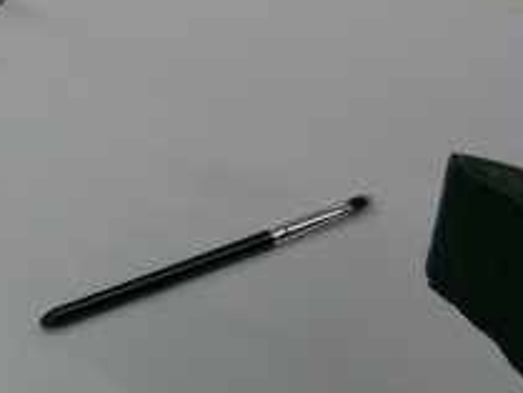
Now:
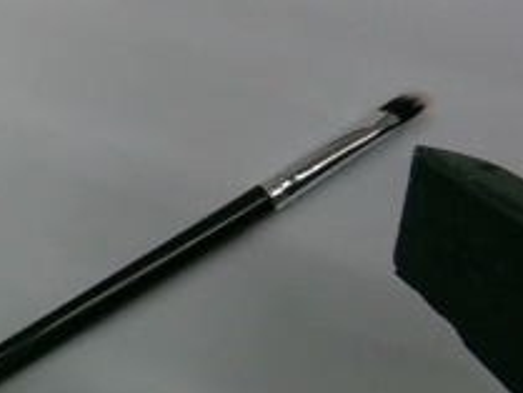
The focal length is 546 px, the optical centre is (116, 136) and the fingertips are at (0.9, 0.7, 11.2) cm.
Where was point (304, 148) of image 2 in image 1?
[295, 214]
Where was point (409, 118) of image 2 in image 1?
[359, 207]
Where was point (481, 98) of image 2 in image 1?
[407, 203]
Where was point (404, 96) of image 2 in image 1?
[360, 196]
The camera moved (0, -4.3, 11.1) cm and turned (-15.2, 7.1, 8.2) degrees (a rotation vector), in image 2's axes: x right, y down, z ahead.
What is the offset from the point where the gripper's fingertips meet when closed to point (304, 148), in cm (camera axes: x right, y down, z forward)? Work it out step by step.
In image 1: (295, 214)
Lens distortion: small
With the camera's turn undone = (295, 214) rotated by (15.2, -7.1, -8.2) degrees = (222, 48)
Disparity in y = 48 − 148 = -100 px
Pixels from centre = 48 − 136 = -88 px
Depth = (focal length × move down − pixels from centre × move ahead) ÷ disparity = (546 × (-4.3) − (-88) × 11.1) ÷ (-100) = (-2347.8 − (-976.8)) ÷ (-100) = -1371 ÷ (-100) = 13.7 cm
Right of the camera = (x − centre x) × depth ÷ focal length = (304 − 116) × 13.7 ÷ 546 = 4.7 cm
Down from the camera = (y − centre y) × depth ÷ focal length = (148 − 136) × 13.7 ÷ 546 = 0.3 cm
From the fingertips = (right, down, depth) − fingertips = (4.7, 0.3, 13.7) − (0.9, 0.7, 11.2) = (3.8, -0.4, 2.5) cm
Would the fingertips close on that exact spot? no
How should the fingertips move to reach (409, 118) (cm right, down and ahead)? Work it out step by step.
In image 1: (359, 207)
Lens distortion: small
With the camera's turn undone = (359, 207) rotated by (15.2, -7.1, -8.2) degrees = (280, 32)
Disparity in x = 280 − 409 = -129 px
Pixels from centre = 280 − 116 = 164 px
Depth = (focal length × move right − pixels from centre × move ahead) ÷ disparity = (546 × 0 − 164 × 11.1) ÷ (-129) = (0 − 1820.4) ÷ (-129) = -1820.4 ÷ (-129) = 14.1 cm
Right of the camera = (x − centre x) × depth ÷ focal length = (409 − 116) × 14.1 ÷ 546 = 7.6 cm
Down from the camera = (y − centre y) × depth ÷ focal length = (118 − 136) × 14.1 ÷ 546 = -0.5 cm
From the fingertips = (right, down, depth) − fingertips = (7.6, -0.5, 14.1) − (0.9, 0.7, 11.2) = (6.7, -1.2, 2.9) cm
Would the fingertips close on that exact spot? no
